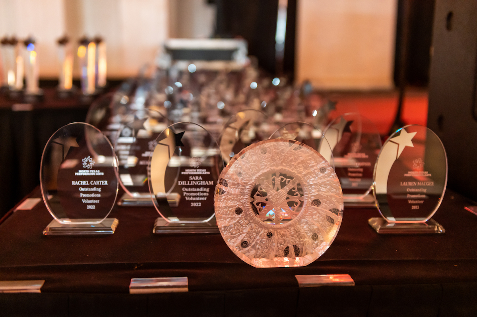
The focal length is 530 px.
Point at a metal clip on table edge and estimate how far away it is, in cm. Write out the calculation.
Position in the image: (324, 280)
Edge pixels: (297, 280), (353, 280)
Apparent span = 353 - 297 = 56 px
Physical span ~ 8.2 cm
Depth = focal length * physical span / apparent span = 530 * 8.2 / 56 = 77.6 cm
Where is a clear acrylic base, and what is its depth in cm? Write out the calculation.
Position in the image: (82, 227)
Edge pixels: (43, 230), (117, 224)
Apparent span = sqrt((117 - 43)**2 + (230 - 224)**2) = 74 px
Physical span ~ 12.3 cm
Depth = focal length * physical span / apparent span = 530 * 12.3 / 74 = 88.1 cm
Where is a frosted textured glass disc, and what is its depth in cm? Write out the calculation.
Position in the image: (278, 204)
Edge pixels: (266, 140), (290, 265)
Apparent span = sqrt((290 - 266)**2 + (265 - 140)**2) = 127 px
Physical span ~ 19.0 cm
Depth = focal length * physical span / apparent span = 530 * 19.0 / 127 = 79.3 cm
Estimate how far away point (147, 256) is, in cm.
81.7
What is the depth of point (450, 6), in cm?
111.7
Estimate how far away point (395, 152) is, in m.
0.891
